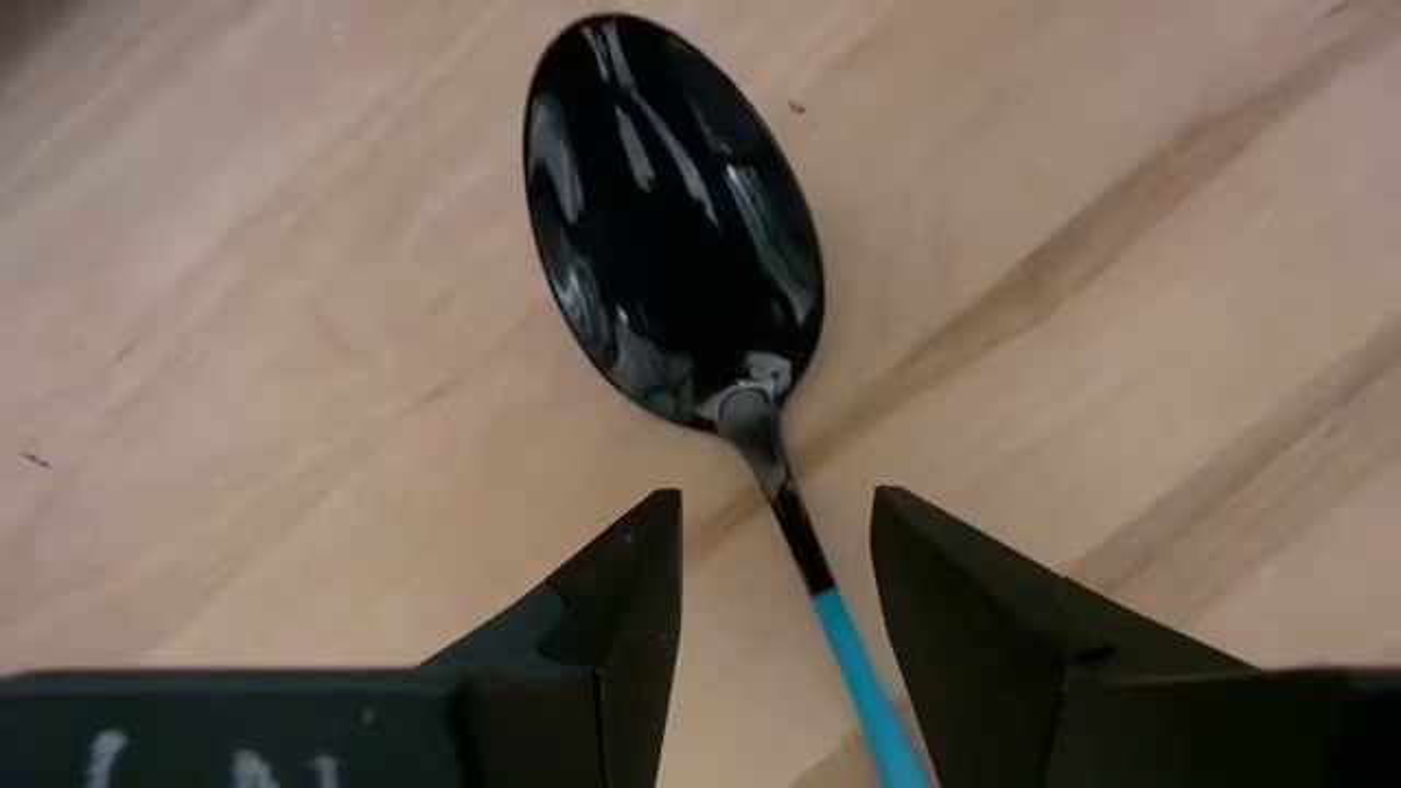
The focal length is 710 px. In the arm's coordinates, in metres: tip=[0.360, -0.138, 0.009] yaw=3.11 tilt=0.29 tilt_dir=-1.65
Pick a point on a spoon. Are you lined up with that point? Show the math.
Spoon: pixel (668, 219)
Where the gripper would land: (769, 518)
Gap right in the picture ≈ -0.016 m
Gap up in the picture ≈ 0.046 m
Picture right, in the arm's axes = (cos(yaw), sin(yaw)) = (cos(3.11), sin(3.11)) = (-1.000, 0.032)
Picture up, in the arm's axes = (-sin(yaw), cos(yaw)) = (-0.032, -1.000)
Move = gap right × picture right + gap up × picture up = -0.016 × (-1.000, 0.032) + 0.046 × (-0.032, -1.000) = (0.015, -0.047) m
Target = tip + move = (0.360, -0.138) + (0.015, -0.047) = (0.375, -0.185) m
Length of the move = √(0.015² + (-0.047)²) = 0.049 m
Lined up (within 0.02 m)? 0.049 ≥ 0.02, so no
